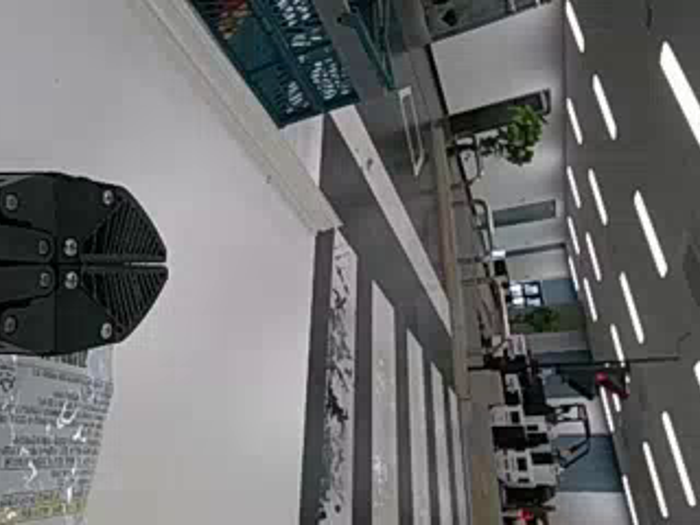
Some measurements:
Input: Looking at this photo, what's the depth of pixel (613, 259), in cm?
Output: 907cm
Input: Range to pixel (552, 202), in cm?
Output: 1356cm
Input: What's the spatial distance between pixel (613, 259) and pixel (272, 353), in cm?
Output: 984cm
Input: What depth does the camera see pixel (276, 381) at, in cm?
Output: 53cm
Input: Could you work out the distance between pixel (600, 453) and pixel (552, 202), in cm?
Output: 658cm
